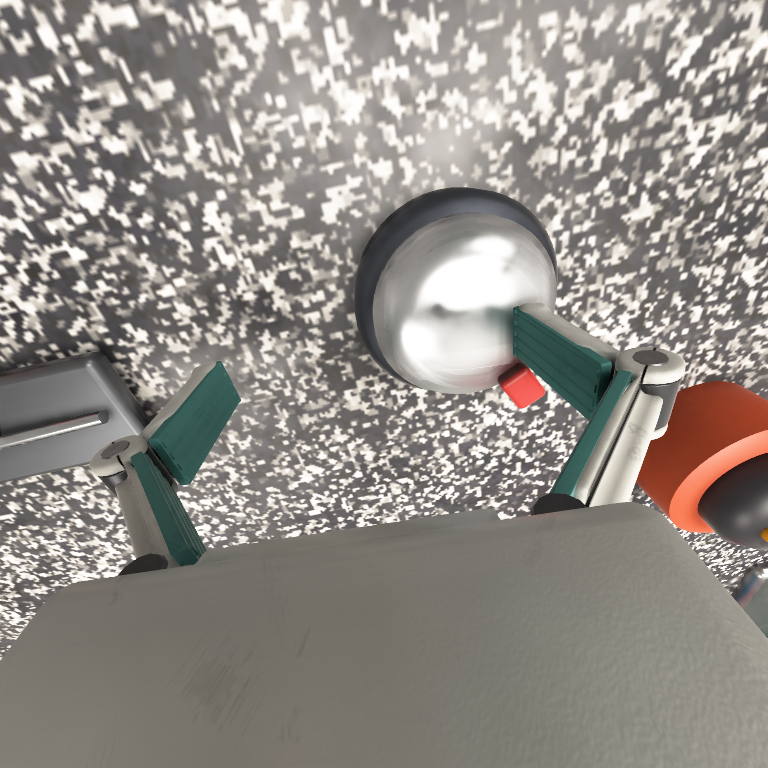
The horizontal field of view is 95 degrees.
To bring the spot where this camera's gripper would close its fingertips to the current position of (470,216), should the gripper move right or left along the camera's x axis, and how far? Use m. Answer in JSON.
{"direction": "right", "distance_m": 0.043}

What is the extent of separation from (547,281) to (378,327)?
8.0 centimetres

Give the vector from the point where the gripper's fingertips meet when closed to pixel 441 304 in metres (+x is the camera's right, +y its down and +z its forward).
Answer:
(0.031, -0.020, -0.018)

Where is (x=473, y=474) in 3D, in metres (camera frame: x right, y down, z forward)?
(0.073, 0.074, 0.284)

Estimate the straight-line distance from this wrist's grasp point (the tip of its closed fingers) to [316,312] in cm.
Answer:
5.2

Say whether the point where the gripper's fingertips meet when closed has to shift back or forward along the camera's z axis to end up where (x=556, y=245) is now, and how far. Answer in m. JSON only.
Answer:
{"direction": "forward", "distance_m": 0.022}

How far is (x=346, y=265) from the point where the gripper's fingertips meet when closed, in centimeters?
5.4

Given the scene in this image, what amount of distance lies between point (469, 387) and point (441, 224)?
0.08 metres

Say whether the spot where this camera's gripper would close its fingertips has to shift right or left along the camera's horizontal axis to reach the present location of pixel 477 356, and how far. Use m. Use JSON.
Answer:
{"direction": "right", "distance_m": 0.051}

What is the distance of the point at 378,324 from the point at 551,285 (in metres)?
0.08

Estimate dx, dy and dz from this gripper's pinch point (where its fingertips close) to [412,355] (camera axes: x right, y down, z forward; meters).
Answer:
(0.020, 0.001, -0.005)

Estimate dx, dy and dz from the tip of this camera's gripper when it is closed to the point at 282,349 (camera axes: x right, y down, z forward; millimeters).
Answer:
(-56, -6, 40)

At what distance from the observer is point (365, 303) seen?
0.18 metres

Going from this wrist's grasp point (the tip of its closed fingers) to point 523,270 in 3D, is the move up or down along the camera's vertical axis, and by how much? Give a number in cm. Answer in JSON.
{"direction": "up", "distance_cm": 3.4}

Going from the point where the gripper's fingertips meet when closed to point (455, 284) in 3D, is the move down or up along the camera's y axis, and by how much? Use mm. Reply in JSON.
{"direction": "up", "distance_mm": 28}

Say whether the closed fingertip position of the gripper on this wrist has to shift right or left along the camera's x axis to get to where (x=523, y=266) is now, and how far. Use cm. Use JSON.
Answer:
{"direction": "right", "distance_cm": 6.6}

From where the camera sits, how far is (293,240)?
180mm

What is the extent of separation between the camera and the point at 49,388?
7.66 inches

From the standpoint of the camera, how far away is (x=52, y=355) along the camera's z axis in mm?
200

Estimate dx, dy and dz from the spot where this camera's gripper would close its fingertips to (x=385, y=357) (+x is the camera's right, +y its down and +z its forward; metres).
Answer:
(0.007, 0.001, 0.010)
